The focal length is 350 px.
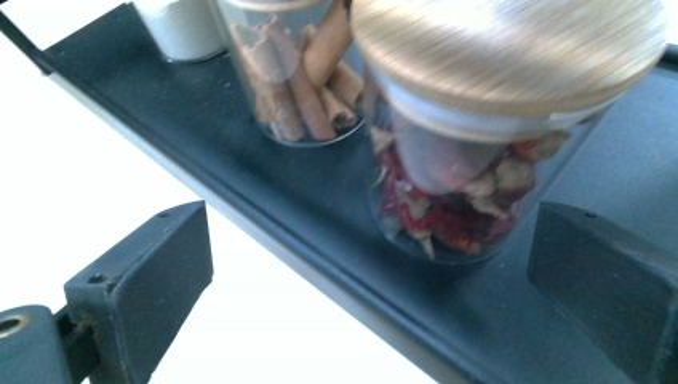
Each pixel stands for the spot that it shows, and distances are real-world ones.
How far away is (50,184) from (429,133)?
21.1 centimetres

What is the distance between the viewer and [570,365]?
11.2 centimetres

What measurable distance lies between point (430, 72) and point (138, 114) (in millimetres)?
183

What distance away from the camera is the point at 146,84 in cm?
21.2

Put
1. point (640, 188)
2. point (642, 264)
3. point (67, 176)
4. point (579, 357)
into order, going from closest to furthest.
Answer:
point (642, 264) → point (579, 357) → point (640, 188) → point (67, 176)

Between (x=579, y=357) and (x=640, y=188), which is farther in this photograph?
(x=640, y=188)

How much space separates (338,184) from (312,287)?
4.7cm

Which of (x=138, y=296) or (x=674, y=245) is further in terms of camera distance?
(x=674, y=245)

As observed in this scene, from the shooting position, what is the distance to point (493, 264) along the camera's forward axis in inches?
5.23

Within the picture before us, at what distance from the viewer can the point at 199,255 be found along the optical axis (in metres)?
0.09

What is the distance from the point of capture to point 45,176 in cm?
19.5

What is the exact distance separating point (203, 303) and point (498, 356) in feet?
0.38

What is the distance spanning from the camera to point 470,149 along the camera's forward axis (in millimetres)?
86

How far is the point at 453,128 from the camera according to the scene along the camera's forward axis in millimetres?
81

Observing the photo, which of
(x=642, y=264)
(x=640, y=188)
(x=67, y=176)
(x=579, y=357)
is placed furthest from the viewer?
(x=67, y=176)

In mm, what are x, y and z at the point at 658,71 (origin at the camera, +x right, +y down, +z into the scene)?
(164, -62, 178)

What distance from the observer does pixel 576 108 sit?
2.79 inches

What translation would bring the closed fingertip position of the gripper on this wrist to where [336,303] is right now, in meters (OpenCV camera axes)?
(-0.010, 0.039, 0.030)

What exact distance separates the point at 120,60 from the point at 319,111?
0.518 ft

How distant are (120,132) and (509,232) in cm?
21.5

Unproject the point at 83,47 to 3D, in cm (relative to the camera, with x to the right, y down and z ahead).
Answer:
(-17.8, -10.1, 24.1)

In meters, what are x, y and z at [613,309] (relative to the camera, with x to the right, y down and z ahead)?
(0.055, 0.024, 0.069)

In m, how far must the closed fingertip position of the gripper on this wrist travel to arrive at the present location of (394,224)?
0.03

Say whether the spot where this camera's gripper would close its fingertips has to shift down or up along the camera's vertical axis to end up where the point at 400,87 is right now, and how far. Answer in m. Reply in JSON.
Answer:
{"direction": "up", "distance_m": 0.031}

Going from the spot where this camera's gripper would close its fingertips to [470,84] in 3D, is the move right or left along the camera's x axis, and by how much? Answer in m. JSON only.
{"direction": "right", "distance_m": 0.019}

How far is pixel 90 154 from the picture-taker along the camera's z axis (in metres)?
0.20

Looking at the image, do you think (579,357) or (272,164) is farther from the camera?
(272,164)
